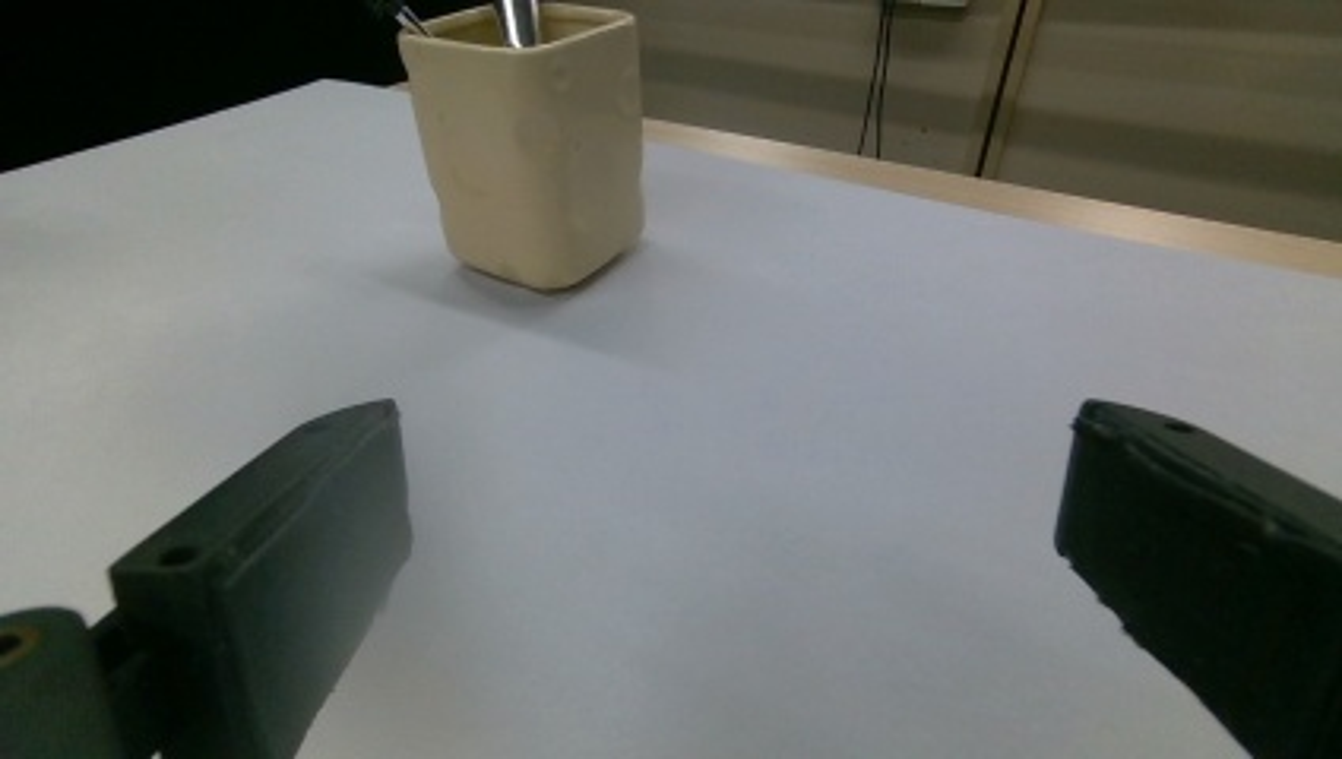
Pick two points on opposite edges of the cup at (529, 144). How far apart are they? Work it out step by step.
Actual size ~ 9.5 cm
Edges: (426, 151), (641, 138)
Size in the image = sqrt((641 - 426)**2 + (151 - 138)**2) = 215 px
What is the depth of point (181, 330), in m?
0.306
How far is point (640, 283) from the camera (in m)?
0.331
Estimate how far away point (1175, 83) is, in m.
1.182
